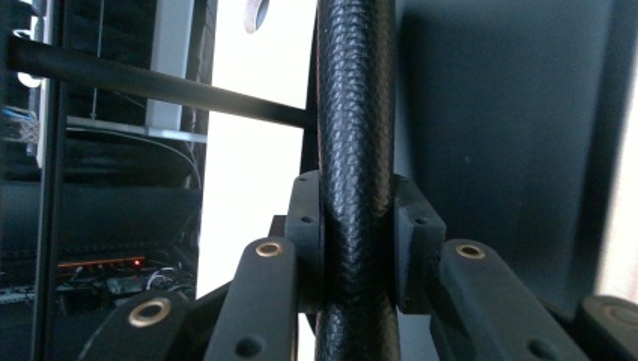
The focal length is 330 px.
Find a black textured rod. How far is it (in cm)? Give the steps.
Location: (357, 334)
Opposite edges: (321, 180), (390, 180)
Span in the image = 390 - 321 = 69 px
Actual span ≈ 1.9 cm
Distance from the camera = focal length · actual span / span in the image = 330 · 1.9 / 69 = 9.1 cm
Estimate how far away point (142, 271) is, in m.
1.507
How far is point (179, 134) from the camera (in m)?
1.334
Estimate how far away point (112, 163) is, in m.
1.362
